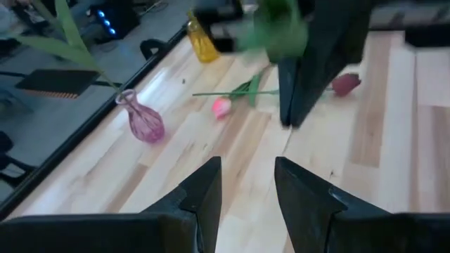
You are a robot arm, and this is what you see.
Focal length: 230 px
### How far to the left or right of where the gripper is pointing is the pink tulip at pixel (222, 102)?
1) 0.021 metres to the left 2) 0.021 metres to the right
1

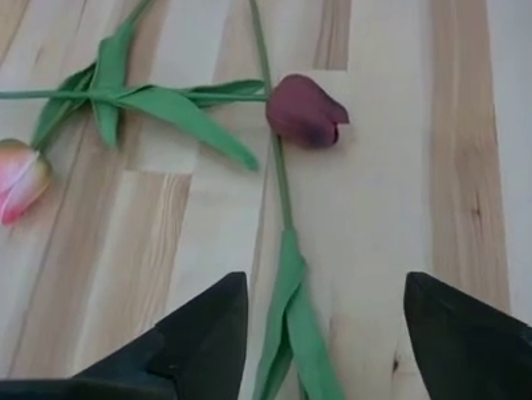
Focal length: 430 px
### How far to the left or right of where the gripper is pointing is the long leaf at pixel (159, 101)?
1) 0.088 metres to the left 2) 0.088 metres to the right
1

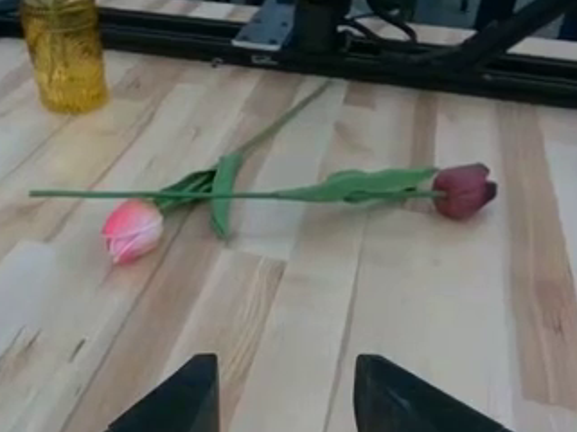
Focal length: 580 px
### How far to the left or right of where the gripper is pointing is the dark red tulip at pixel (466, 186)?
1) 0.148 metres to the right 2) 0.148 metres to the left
1

